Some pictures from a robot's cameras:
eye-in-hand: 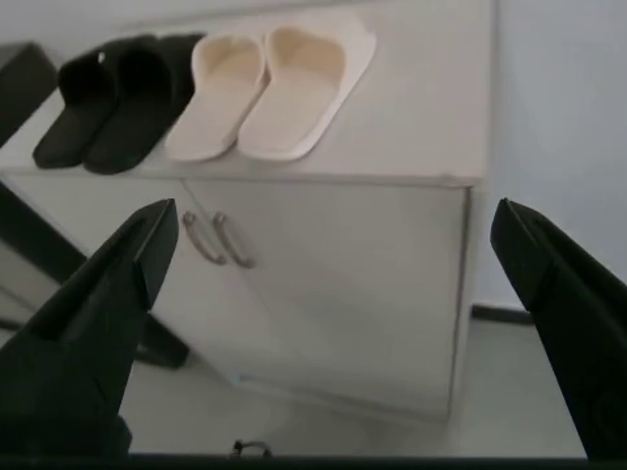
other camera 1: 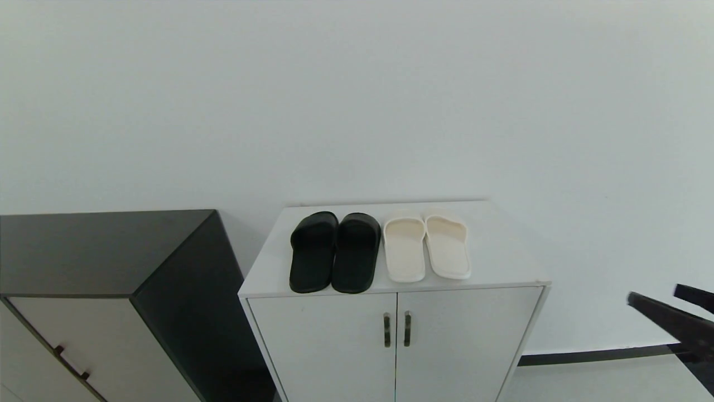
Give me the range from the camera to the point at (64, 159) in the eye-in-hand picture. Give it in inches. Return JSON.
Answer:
{"value_in": 17.9}
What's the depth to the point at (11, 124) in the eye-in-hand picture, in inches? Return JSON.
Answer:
{"value_in": 23.4}
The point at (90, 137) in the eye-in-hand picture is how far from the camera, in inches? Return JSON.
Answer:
{"value_in": 18.3}
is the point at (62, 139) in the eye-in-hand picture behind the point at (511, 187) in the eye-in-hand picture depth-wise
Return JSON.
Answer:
{"value": false}
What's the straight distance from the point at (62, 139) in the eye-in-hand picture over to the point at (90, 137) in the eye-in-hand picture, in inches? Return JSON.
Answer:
{"value_in": 1.6}
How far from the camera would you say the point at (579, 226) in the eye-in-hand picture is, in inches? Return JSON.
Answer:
{"value_in": 27.3}
